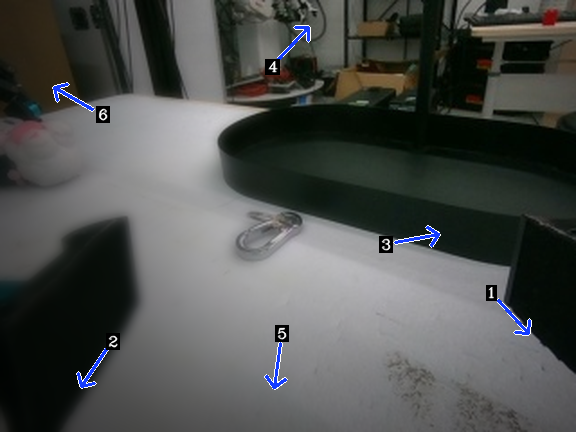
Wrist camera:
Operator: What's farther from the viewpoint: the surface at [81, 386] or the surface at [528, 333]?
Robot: The surface at [528, 333]
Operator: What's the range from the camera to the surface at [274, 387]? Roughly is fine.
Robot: 15 cm
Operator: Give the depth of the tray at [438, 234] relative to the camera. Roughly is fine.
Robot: 21 cm
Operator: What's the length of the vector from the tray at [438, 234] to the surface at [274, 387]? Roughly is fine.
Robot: 12 cm
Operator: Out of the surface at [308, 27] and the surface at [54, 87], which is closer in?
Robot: The surface at [54, 87]
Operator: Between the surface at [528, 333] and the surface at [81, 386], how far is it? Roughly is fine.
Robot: 17 cm
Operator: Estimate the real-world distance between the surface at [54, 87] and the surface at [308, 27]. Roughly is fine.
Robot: 229 cm
